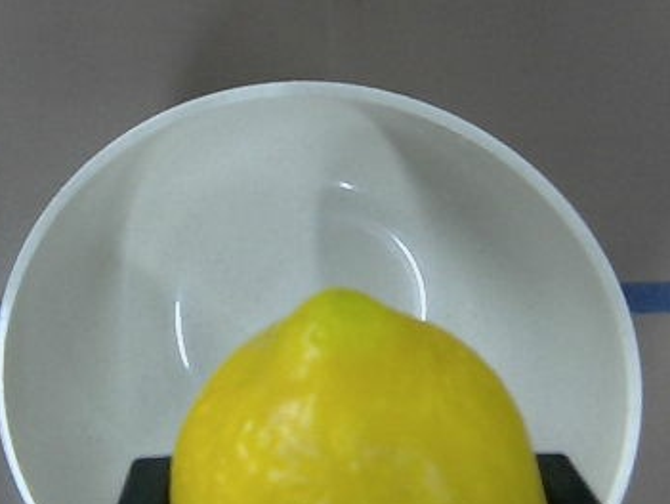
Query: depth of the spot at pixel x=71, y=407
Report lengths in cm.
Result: 23.4 centimeters
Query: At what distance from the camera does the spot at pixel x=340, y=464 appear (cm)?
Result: 12.5 centimeters
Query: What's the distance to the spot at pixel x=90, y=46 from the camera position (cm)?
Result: 25.9 centimeters
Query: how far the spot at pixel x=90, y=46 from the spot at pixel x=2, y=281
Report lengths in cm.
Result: 8.2 centimeters
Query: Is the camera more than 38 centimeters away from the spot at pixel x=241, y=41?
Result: no
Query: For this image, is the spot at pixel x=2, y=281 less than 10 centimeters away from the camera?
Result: no
